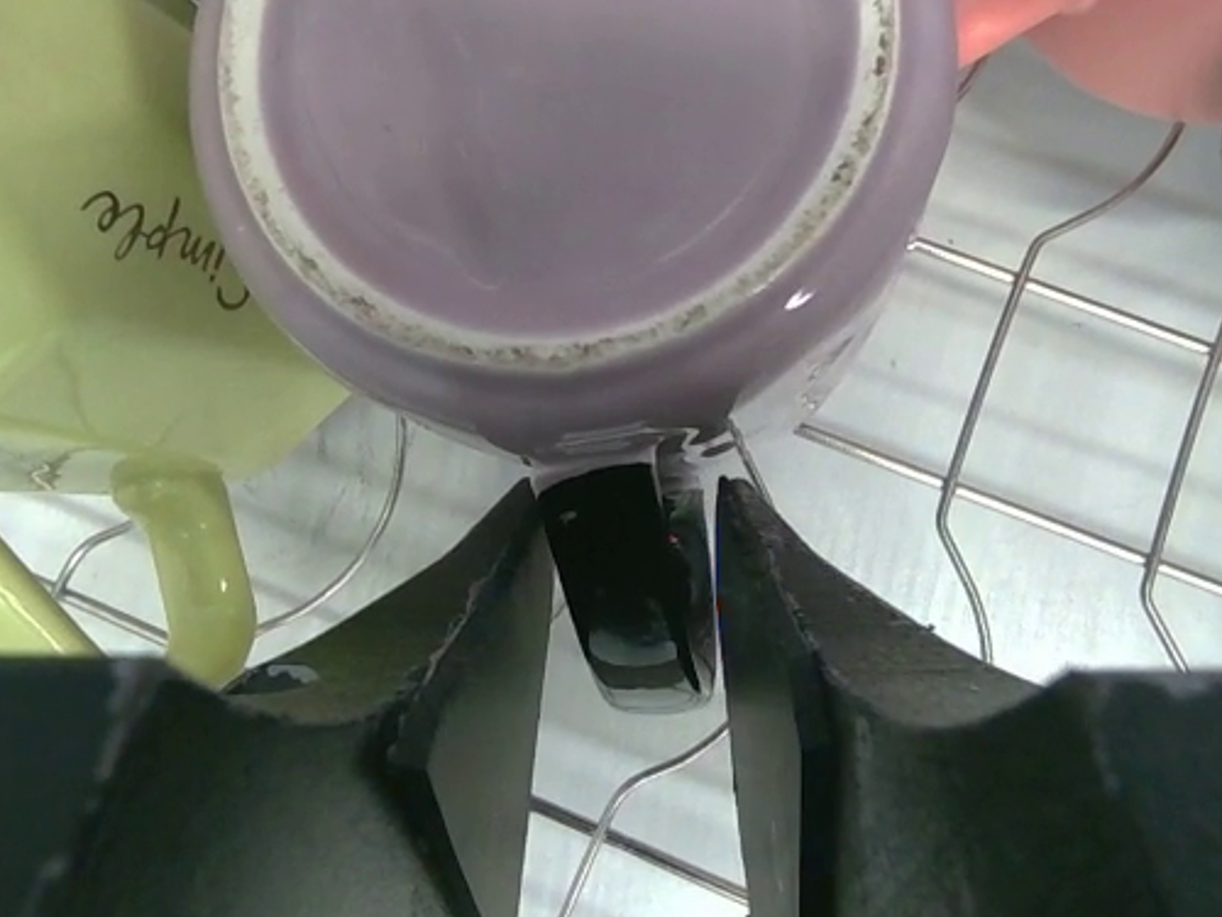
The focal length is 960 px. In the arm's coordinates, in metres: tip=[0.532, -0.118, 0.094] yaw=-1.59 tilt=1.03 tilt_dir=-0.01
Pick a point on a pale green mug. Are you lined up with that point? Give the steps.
Pale green mug: pixel (3, 248)
Spot straight below the gripper: (639, 492)
Error right in the picture ≈ -0.060 m
Error up in the picture ≈ 0.021 m
Picture right, in the arm's axes = (cos(yaw), sin(yaw)) = (cos(-1.59), sin(-1.59)) = (-0.019, -1.000)
Picture up, in the arm's axes = (-sin(yaw), cos(yaw)) = (1.000, -0.019)
Move = error right × picture right + error up × picture up = -0.060 × (-0.019, -1.000) + 0.021 × (1.000, -0.019) = (0.022, 0.060) m
Target = tip + move = (0.532, -0.118) + (0.022, 0.060) = (0.554, -0.058) m
Distance to move = √(0.022² + 0.060²) = 0.064 m
Lined up (within 0.02 m)? 0.064 ≥ 0.02, so no
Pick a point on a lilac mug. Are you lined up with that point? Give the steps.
Lilac mug: pixel (568, 74)
Spot straight below the gripper: (639, 492)
Error right in the picture ≈ -0.006 m
Error up in the picture ≈ 0.038 m
Picture right, in the arm's axes = (cos(yaw), sin(yaw)) = (cos(-1.59), sin(-1.59)) = (-0.019, -1.000)
Picture up, in the arm's axes = (-sin(yaw), cos(yaw)) = (1.000, -0.019)
Move = error right × picture right + error up × picture up = -0.006 × (-0.019, -1.000) + 0.038 × (1.000, -0.019) = (0.038, 0.005) m
Target = tip + move = (0.532, -0.118) + (0.038, 0.005) = (0.570, -0.113) m
Distance to move = √(0.038² + 0.005²) = 0.038 m
Lined up (within 0.02 m)? 0.038 ≥ 0.02, so no
